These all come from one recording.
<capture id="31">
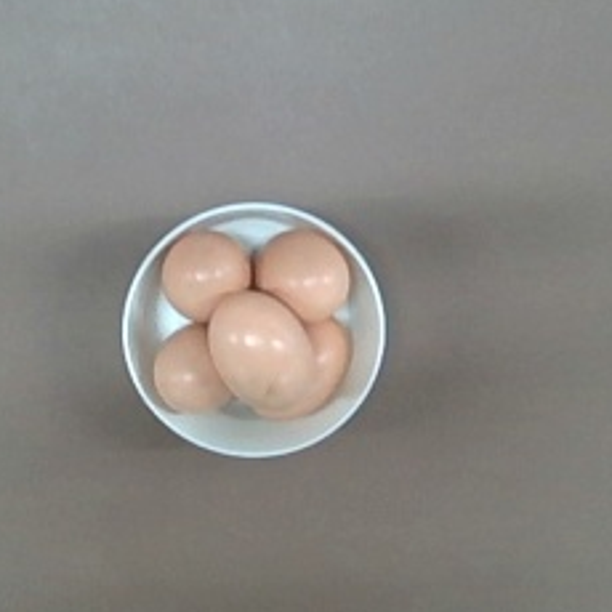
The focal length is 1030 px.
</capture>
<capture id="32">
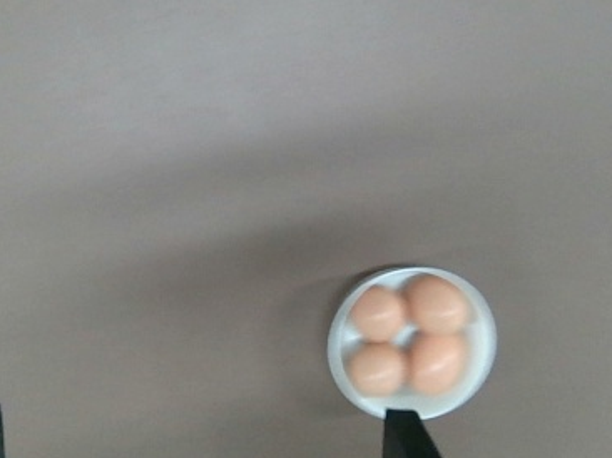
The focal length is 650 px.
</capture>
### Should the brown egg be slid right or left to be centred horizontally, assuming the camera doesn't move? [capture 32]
left

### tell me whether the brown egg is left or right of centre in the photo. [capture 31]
left

